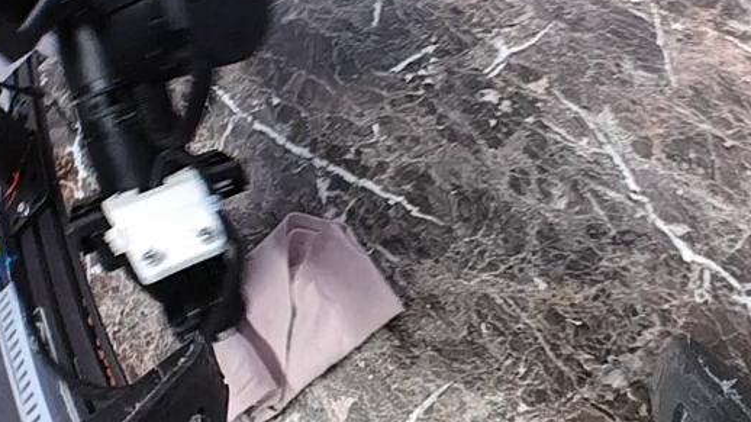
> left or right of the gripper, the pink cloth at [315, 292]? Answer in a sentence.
Relative to the gripper, the pink cloth at [315, 292] is on the left.
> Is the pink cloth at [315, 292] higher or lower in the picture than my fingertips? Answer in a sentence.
The pink cloth at [315, 292] is higher in the picture.
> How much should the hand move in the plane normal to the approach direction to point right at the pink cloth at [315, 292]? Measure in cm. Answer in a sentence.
In the tool frame, pointing the fingers straight at the pink cloth at [315, 292] calls for a shift of 7.5 centimeters left and 12.1 centimeters down.
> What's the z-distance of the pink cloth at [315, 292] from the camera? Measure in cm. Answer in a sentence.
The depth at the pink cloth at [315, 292] is 29.1 centimeters.
